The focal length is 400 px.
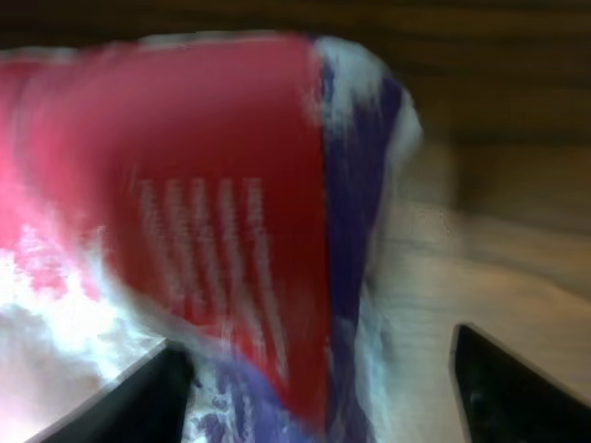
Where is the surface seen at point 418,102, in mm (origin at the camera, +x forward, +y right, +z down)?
(105, 33, -32)

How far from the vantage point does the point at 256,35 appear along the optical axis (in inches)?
4.07

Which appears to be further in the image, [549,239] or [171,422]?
[549,239]

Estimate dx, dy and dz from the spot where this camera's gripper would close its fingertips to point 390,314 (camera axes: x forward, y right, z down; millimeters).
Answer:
(36, 28, -4)

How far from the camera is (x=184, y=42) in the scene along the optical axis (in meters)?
0.104

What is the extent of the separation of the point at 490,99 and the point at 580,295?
2.70 inches

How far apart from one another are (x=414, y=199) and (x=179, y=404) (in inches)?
3.16

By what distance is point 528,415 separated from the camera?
0.062m

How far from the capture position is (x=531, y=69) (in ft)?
0.321

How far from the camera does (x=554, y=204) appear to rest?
110 mm

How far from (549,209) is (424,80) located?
0.052 m

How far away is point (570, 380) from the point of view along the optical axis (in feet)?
0.430

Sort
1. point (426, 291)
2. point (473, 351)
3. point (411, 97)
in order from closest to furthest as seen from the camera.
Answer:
point (473, 351) → point (411, 97) → point (426, 291)

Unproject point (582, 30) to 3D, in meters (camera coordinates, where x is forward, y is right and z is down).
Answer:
(0.093, 0.070, -0.046)

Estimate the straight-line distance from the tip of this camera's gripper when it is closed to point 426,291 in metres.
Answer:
0.051

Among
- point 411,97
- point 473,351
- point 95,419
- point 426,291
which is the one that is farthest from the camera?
point 426,291

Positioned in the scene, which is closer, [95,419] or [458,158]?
[95,419]

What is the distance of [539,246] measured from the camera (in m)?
0.115

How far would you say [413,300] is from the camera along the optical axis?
12.7cm

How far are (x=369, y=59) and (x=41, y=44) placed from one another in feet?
0.297

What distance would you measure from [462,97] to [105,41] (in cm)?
9.7

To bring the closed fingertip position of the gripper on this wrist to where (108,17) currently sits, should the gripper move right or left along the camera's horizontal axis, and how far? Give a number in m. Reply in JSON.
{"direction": "left", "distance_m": 0.053}

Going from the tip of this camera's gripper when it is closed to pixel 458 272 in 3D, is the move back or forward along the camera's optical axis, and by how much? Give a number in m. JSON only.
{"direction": "forward", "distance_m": 0.027}

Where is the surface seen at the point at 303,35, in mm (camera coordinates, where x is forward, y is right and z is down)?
(101, 2, -48)

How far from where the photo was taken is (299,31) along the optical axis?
10.2 cm

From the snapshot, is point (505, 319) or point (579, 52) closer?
point (579, 52)
